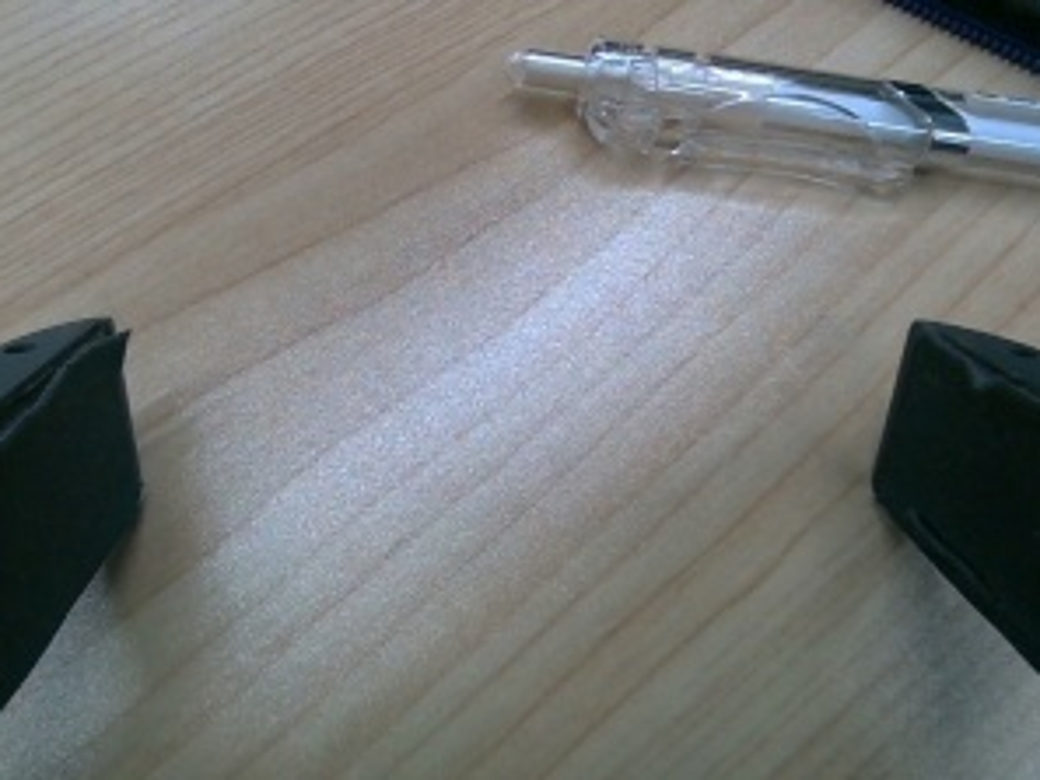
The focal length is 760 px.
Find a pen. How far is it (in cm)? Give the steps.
Pixel: (712, 110)
Endpoints: (849, 183), (863, 83)
Size in the image = √((863 − 849)² + (183 − 83)²) = 101 px
Actual size ≈ 1.4 cm
Depth = focal length × actual size / size in the image = 760 × 1.4 / 101 = 10.5 cm
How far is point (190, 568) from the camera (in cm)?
9.3
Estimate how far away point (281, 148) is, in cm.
11.7
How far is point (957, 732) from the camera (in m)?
0.087
